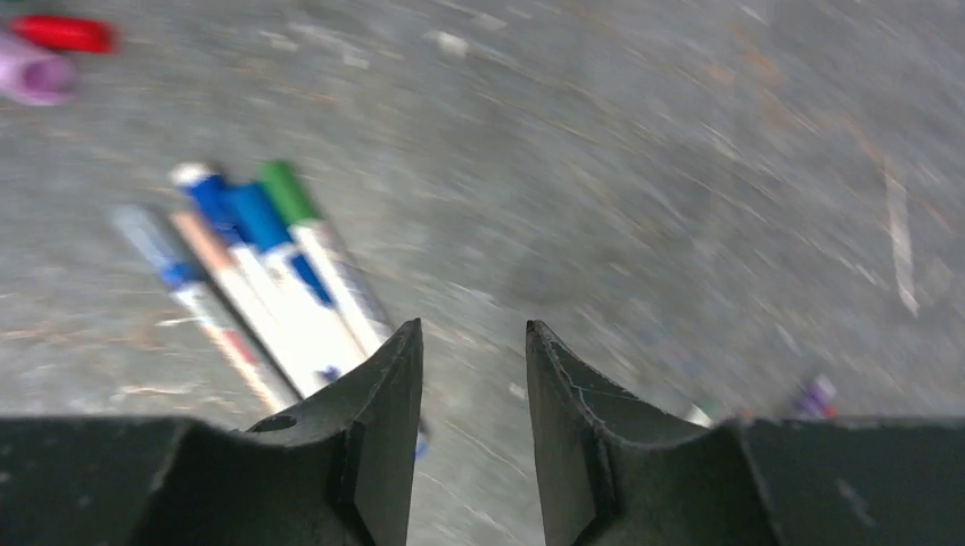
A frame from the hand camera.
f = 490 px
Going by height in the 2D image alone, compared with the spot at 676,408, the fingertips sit higher.
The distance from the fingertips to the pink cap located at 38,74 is 8.3 inches.
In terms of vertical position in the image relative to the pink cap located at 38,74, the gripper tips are further down.
